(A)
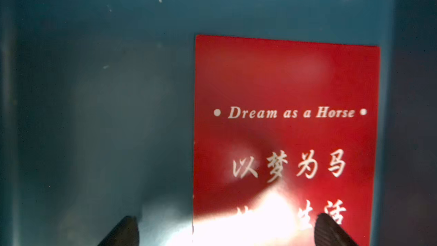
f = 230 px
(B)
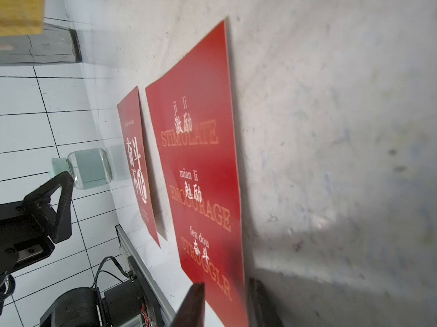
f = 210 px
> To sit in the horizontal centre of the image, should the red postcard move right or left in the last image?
right
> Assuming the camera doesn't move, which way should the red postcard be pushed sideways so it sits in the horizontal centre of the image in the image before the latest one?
left
